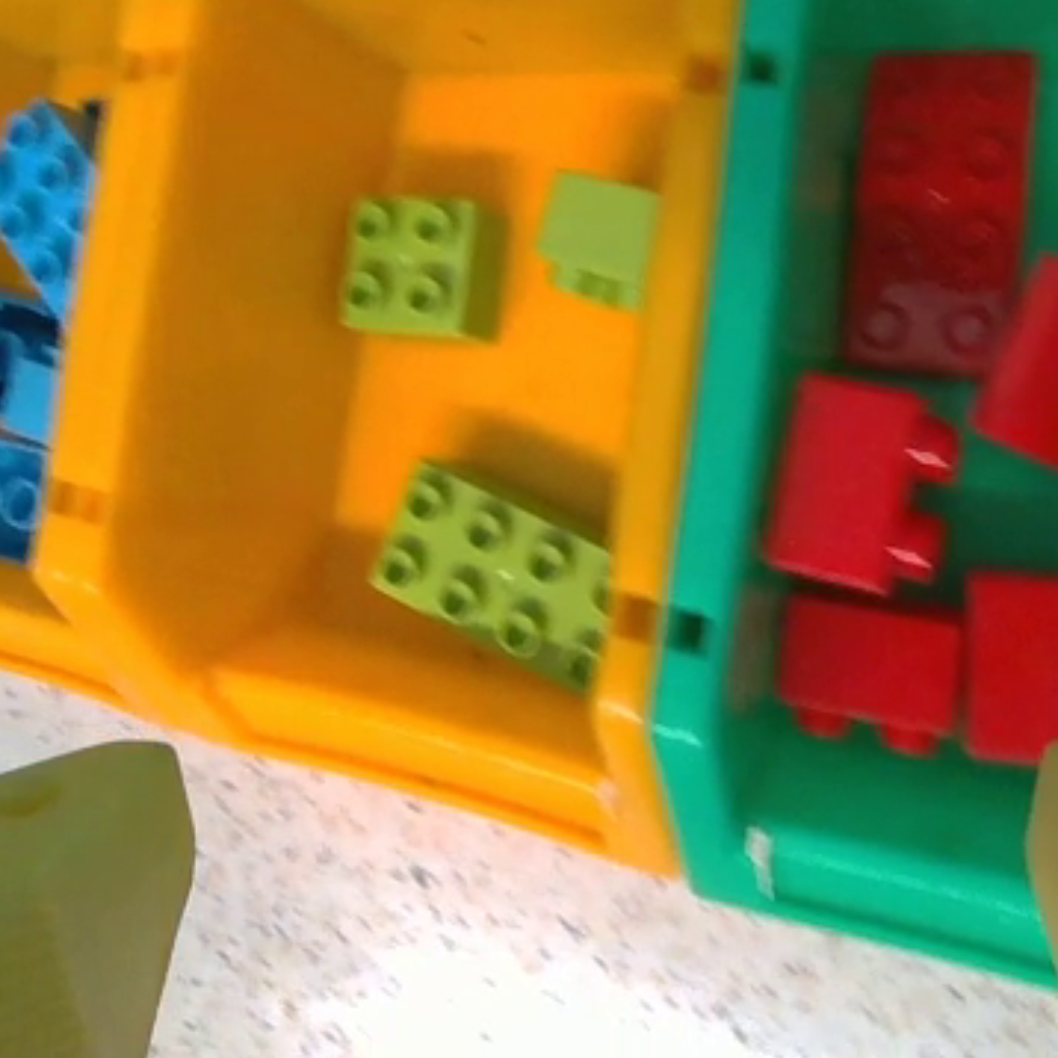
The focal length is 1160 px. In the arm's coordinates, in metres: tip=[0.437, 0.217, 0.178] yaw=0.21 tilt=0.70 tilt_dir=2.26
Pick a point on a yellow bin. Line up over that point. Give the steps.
Yellow bin: pixel (299, 54)
Going straight down, the gripper lands at: (854, 656)
Error right in the picture ~ -0.113 m
Error up in the picture ~ 0.128 m
Picture right, in the arm's axes = (cos(yaw), sin(yaw)) = (cos(0.21), sin(0.21)) = (0.978, 0.208)
Picture up, in the arm's axes = (-sin(yaw), cos(yaw)) = (-0.208, 0.978)
Move = error right * picture right + error up * picture up = -0.113 * (0.978, 0.208) + 0.128 * (-0.208, 0.978) = (-0.137, 0.102) m
Target = tip + move = (0.437, 0.217) + (-0.137, 0.102) = (0.300, 0.319) m
Distance to move = sqrt((-0.137)**2 + 0.102**2) = 0.171 m
Lined up to begin with (within 0.02 m)? 0.171 >= 0.02, so no
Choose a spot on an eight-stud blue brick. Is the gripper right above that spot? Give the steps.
Eight-stud blue brick: pixel (31, 187)
Going straight down, the gripper lands at: (854, 656)
Error right in the picture ~ -0.192 m
Error up in the picture ~ 0.107 m
Picture right, in the arm's axes = (cos(yaw), sin(yaw)) = (cos(0.21), sin(0.21)) = (0.978, 0.208)
Picture up, in the arm's axes = (-sin(yaw), cos(yaw)) = (-0.208, 0.978)
Move = error right * picture right + error up * picture up = -0.192 * (0.978, 0.208) + 0.107 * (-0.208, 0.978) = (-0.210, 0.065) m
Target = tip + move = (0.437, 0.217) + (-0.210, 0.065) = (0.227, 0.282) m
Distance to move = sqrt((-0.210)**2 + 0.065**2) = 0.220 m
Lined up (within 0.02 m)? 0.220 >= 0.02, so no
